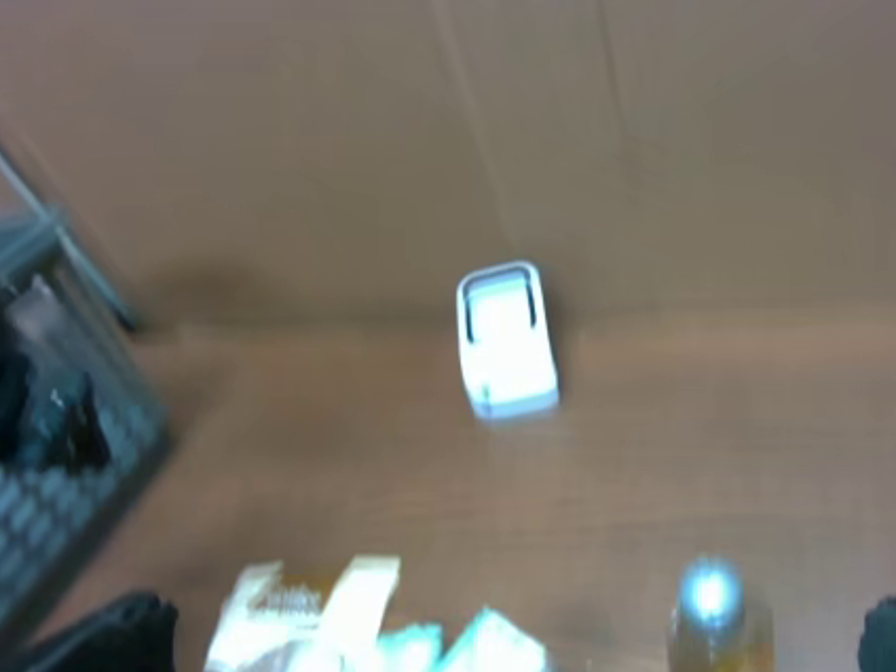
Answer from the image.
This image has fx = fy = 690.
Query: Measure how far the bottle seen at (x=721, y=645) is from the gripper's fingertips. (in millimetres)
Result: 272 millimetres, roughly.
